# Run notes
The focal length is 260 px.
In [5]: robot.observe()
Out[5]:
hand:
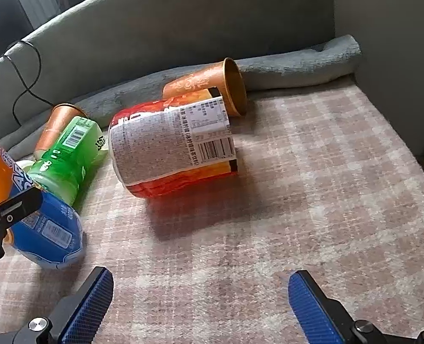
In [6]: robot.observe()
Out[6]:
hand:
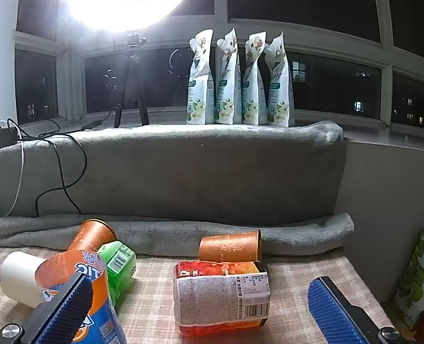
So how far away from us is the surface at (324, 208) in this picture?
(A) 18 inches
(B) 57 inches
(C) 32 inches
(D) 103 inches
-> A
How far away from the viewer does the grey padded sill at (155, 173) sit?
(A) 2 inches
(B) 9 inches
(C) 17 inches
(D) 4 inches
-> C
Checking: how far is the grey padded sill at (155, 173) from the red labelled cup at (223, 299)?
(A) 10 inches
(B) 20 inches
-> A
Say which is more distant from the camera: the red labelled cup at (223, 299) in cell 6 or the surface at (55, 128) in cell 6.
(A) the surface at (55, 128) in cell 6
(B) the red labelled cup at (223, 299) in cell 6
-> A
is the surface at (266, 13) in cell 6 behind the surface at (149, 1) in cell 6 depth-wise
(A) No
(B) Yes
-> B
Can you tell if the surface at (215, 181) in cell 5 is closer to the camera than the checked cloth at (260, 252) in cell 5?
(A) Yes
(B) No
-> B
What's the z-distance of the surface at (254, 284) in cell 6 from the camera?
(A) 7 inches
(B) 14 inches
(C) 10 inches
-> C
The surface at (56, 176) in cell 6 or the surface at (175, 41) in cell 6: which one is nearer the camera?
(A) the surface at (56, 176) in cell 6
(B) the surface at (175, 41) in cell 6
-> A
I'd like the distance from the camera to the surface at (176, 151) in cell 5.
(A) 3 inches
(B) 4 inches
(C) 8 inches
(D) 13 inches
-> C
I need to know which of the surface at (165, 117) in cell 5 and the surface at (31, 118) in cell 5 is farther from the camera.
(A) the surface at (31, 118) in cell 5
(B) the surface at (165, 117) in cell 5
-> A
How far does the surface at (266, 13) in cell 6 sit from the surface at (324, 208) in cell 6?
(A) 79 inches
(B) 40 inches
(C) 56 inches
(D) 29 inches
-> B
